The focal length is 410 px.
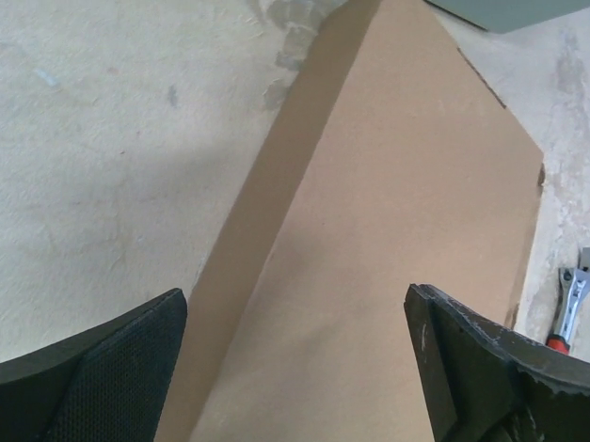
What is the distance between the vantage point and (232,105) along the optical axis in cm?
22.6

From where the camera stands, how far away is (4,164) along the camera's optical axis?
0.171 meters

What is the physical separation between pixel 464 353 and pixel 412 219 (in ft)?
0.391

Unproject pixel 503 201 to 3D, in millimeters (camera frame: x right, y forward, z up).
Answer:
(141, 262, 13)

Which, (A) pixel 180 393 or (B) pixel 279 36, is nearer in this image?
(A) pixel 180 393

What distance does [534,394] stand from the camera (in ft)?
0.217

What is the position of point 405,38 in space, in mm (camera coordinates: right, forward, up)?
(58, 210, 97)

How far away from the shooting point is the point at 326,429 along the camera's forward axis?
176 mm

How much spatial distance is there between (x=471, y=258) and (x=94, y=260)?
0.205 m

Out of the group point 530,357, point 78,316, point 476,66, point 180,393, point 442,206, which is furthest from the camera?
point 476,66

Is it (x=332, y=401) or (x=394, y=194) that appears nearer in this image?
(x=332, y=401)

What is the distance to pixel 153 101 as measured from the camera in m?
0.203

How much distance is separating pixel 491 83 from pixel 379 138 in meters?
0.240

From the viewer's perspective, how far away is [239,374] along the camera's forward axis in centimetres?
15.4

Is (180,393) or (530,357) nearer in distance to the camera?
(530,357)

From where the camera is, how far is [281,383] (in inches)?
6.45

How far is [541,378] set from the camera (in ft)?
0.212

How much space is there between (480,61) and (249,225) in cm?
29.3

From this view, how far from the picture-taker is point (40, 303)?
0.176 metres

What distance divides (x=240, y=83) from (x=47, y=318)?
0.488ft

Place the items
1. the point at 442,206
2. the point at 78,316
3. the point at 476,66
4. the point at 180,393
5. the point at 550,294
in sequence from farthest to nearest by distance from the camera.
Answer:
the point at 550,294, the point at 476,66, the point at 442,206, the point at 78,316, the point at 180,393

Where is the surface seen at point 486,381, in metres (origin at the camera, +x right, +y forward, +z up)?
(0.042, 0.085, -0.035)

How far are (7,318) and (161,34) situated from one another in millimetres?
146
